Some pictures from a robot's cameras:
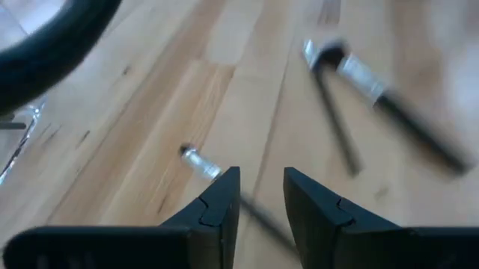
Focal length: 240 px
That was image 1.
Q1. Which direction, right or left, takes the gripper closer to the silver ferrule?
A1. right

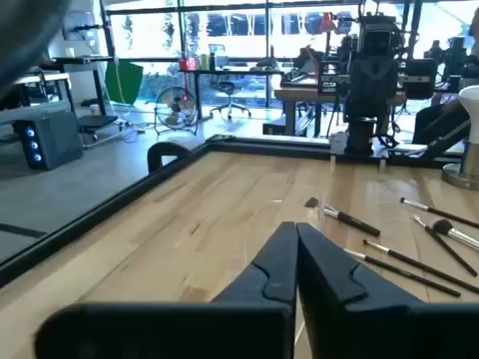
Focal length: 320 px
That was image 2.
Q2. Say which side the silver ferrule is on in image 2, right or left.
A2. right

